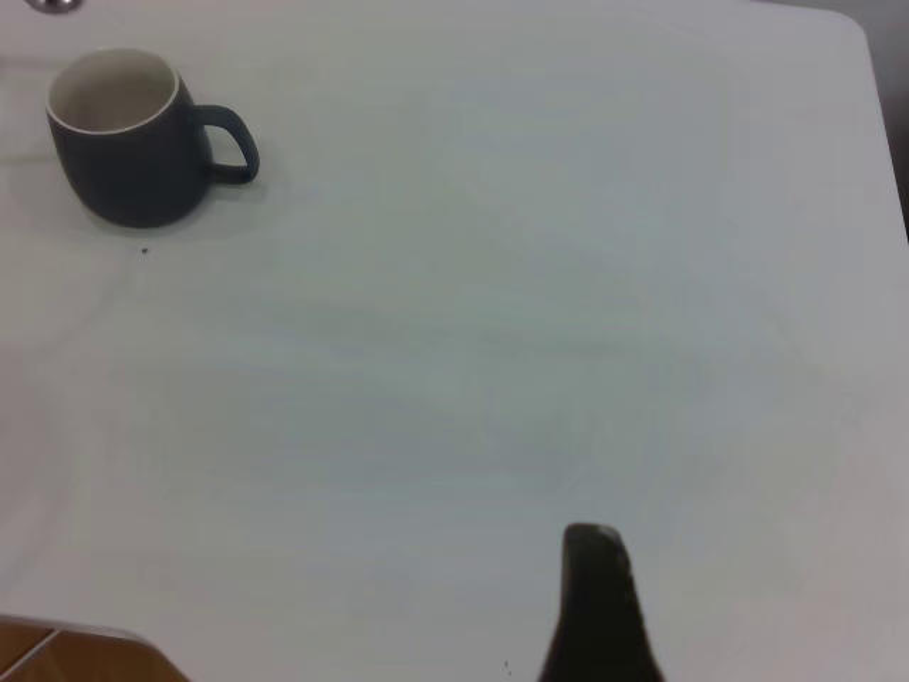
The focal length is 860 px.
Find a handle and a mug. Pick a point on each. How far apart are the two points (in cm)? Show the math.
Handle: pixel (209, 114), depth ≈ 54.6 cm
Mug: pixel (128, 127), depth ≈ 55.1 cm
Offset in the image plane ≈ 5.3 cm
Depth offset = 55.1 − 54.6 = 0.5 cm
Distance = √(offset in the image plane² + depth offset²) = √(5.3² + 0.5²) = 5.3 cm
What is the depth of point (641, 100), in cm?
65.9
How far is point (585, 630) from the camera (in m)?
0.10
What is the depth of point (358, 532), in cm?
47.9
